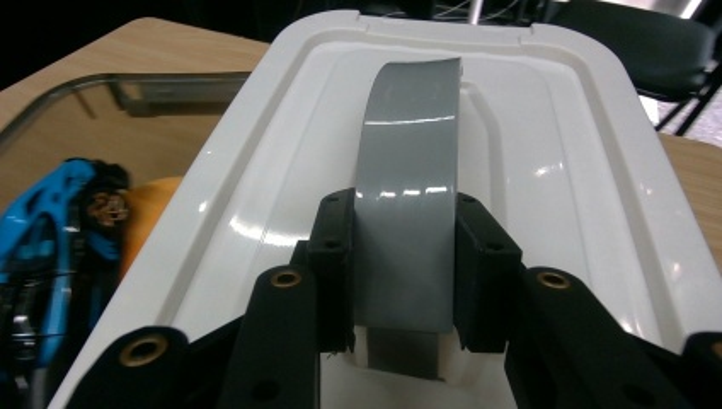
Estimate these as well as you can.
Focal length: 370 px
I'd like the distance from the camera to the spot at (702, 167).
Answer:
36.0 cm.
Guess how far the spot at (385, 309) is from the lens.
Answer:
That's 9.8 cm.
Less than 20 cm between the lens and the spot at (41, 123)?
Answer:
no
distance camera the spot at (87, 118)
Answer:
Depth: 41.5 cm.
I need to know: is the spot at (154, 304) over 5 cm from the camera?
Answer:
yes
